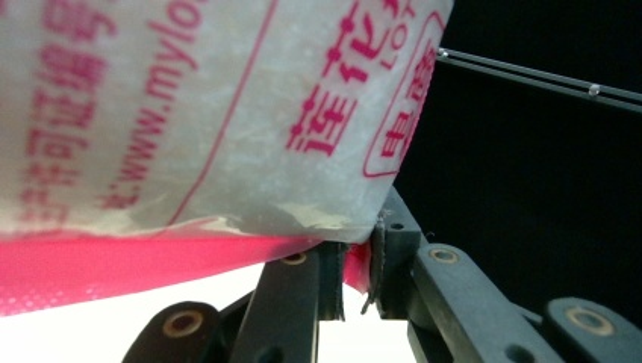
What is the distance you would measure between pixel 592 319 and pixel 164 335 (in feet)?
0.229

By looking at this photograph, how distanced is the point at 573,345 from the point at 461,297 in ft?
0.054

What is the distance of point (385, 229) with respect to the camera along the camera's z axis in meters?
0.076

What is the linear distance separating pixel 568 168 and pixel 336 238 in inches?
10.78

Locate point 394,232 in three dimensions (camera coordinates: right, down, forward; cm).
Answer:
(1.7, 1.1, 7.5)

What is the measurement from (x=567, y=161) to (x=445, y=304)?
0.896 ft

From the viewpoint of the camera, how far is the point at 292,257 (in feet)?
0.236

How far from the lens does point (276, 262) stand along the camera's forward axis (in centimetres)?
7.0

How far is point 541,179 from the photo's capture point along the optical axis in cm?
27.3

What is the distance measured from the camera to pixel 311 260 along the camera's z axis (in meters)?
0.071

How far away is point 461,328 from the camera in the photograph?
0.052 m

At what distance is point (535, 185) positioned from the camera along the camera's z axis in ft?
0.905

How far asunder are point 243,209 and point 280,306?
0.060ft

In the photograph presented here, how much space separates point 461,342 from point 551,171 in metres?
0.276

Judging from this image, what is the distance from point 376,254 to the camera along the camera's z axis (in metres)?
0.079

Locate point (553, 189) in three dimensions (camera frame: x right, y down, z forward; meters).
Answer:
(0.193, 0.007, 0.271)

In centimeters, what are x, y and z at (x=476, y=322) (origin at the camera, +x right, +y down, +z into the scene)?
(2.5, 2.3, 5.3)

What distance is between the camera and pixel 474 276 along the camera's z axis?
65 mm
